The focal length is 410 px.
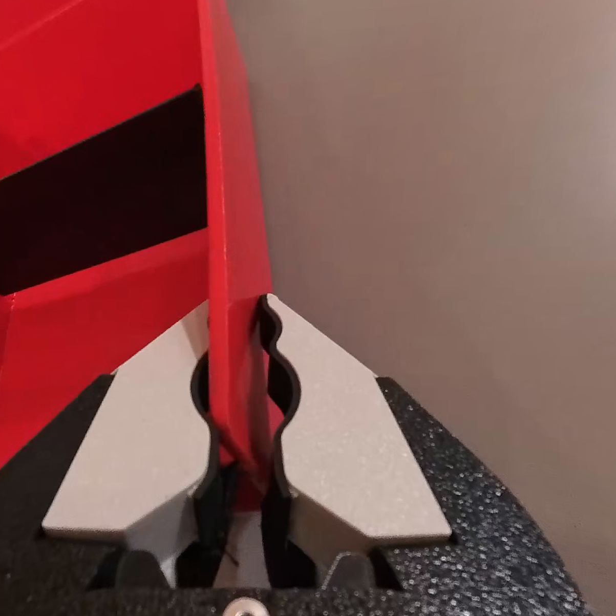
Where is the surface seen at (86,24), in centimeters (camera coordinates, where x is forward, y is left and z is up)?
(24.7, 13.7, 17.3)

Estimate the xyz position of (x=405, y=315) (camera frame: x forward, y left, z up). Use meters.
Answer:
(0.192, -0.041, -0.005)

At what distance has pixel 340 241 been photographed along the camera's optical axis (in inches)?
8.55

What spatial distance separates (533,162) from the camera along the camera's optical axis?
0.21 m

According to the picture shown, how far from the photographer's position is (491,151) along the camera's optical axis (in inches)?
8.60

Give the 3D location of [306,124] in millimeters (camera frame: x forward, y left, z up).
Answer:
(260, 4, 109)

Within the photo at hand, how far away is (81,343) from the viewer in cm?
22.5

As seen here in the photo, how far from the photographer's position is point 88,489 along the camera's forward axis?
0.203 ft

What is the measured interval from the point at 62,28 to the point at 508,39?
0.836ft

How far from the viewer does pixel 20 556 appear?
5.1cm

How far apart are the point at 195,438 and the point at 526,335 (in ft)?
0.48

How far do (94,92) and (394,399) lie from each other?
0.30 meters

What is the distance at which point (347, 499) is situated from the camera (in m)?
0.07

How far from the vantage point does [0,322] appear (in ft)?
0.78

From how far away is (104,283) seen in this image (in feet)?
0.78

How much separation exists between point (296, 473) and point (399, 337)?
12.5 cm
